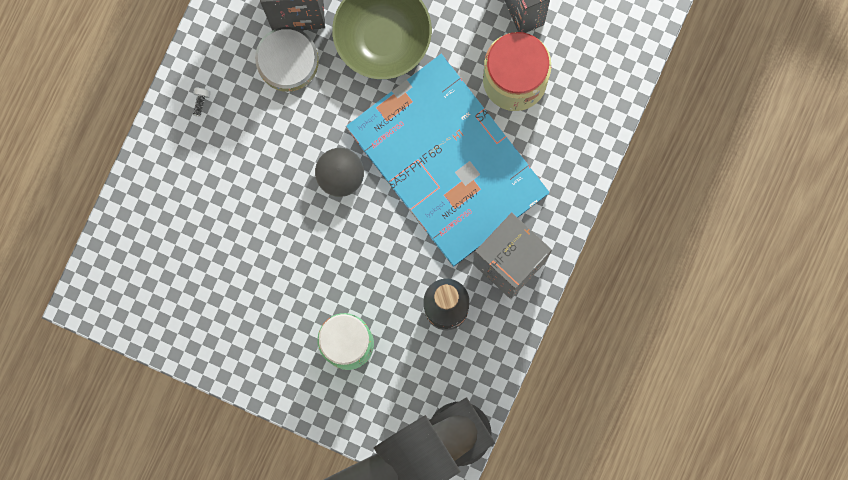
How far does the can at (286, 59) lie from the point of view of this shot in meters? Leave out the unit. 2.89
Give me the depth of the box at (511, 255). (Unit: meters) Leave out the unit. 2.70
what depth is the spot at pixel (295, 5) at
(Unit: meters) Leave out the unit. 2.77
Which one is closer to the lens, the spot at pixel (723, 284) or the book at (446, 159), in this image? book at (446, 159)
Estimate the camera's range to the spot at pixel (355, 18). (Unit: meters) Leave out the unit. 2.92
does the spot at pixel (735, 52) sit further than 7 meters away from the lens
Yes or no? No.
Is the ball at (339, 172) in excess of 2 meters from the lens? Yes or no? Yes.
What is the distance between the camera and the spot at pixel (421, 16) in meters? Leave out the unit. 2.90
